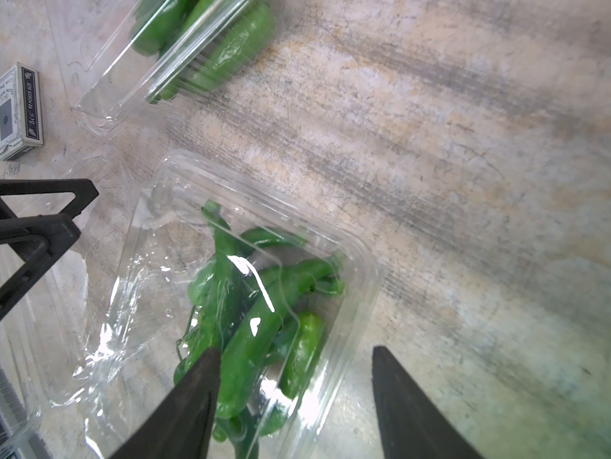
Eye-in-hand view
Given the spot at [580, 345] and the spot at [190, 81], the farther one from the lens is the spot at [190, 81].
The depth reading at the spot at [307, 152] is 0.174 m.
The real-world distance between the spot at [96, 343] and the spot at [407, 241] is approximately 0.299 m.
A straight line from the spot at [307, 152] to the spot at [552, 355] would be 0.165 m long.
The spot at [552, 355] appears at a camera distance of 0.134 m.
